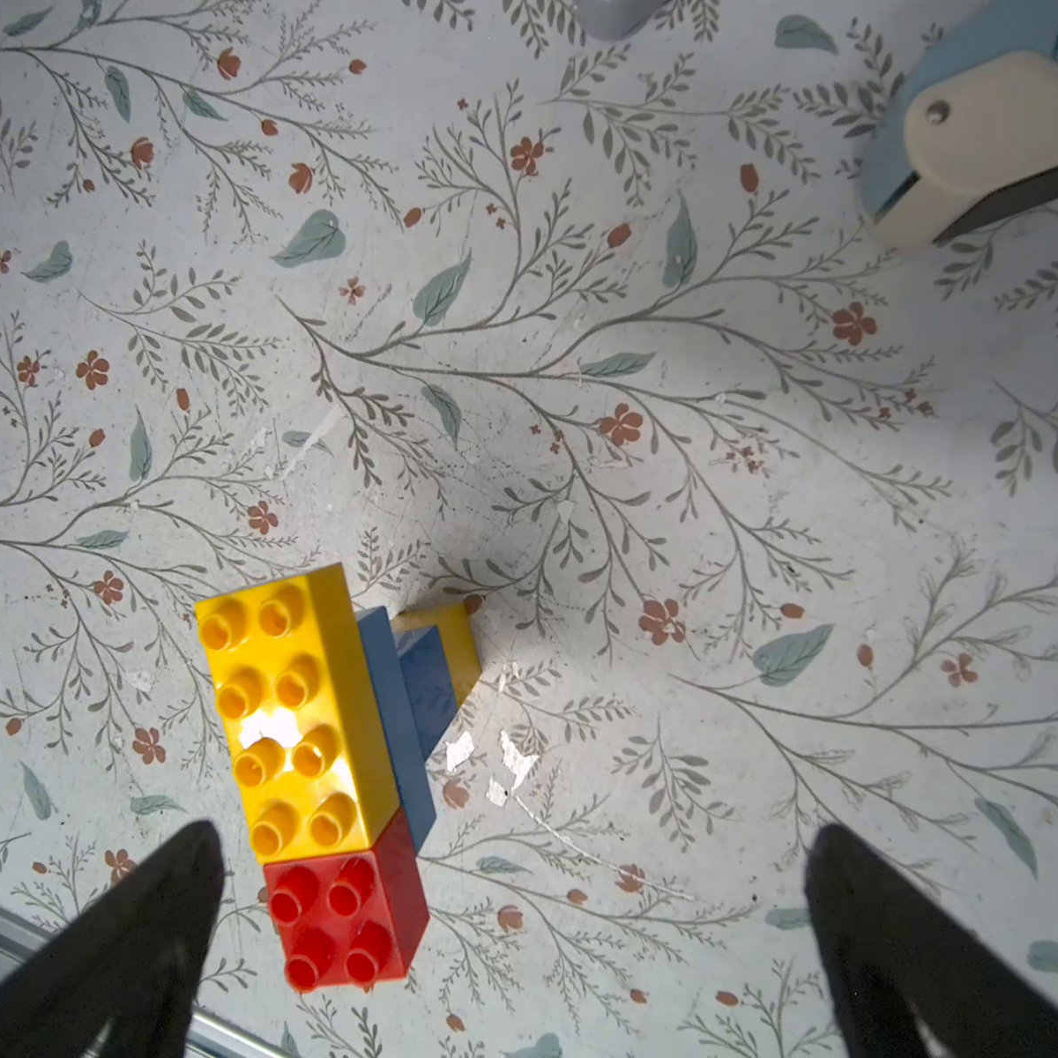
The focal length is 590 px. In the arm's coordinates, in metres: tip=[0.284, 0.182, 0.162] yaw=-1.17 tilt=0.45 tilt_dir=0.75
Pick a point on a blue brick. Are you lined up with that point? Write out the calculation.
Blue brick: pixel (371, 622)
Spot straight below the gripper: (583, 632)
Gap right in the image ≈ -0.055 m
Gap up in the image ≈ 0.020 m
Image right, in the arm's axes = (cos(yaw), sin(yaw)) = (cos(-1.17), sin(-1.17)) = (0.390, -0.921)
Image up, in the arm's axes = (-sin(yaw), cos(yaw)) = (0.921, 0.390)
Move = gap right × image right + gap up × image up = -0.055 × (0.390, -0.921) + 0.020 × (0.921, 0.390) = (-0.003, 0.058) m
New position = tip + move = (0.284, 0.182) + (-0.003, 0.058) = (0.281, 0.240) m
Length of the move = √((-0.003)² + 0.058²) = 0.058 m
Lined up (within 0.02 m)? 0.058 ≥ 0.02, so no
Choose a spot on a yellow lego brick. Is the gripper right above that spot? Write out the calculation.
Yellow lego brick: pixel (277, 633)
Spot straight below the gripper: (583, 632)
Gap right in the image ≈ -0.065 m
Gap up in the image ≈ 0.023 m
Image right, in the arm's axes = (cos(yaw), sin(yaw)) = (cos(-1.17), sin(-1.17)) = (0.390, -0.921)
Image up, in the arm's axes = (-sin(yaw), cos(yaw)) = (0.921, 0.390)
Move = gap right × image right + gap up × image up = -0.065 × (0.390, -0.921) + 0.023 × (0.921, 0.390) = (-0.004, 0.069) m
New position = tip + move = (0.284, 0.182) + (-0.004, 0.069) = (0.280, 0.251) m
Length of the move = √((-0.004)² + 0.069²) = 0.069 m
Lined up (within 0.02 m)? 0.069 ≥ 0.02, so no
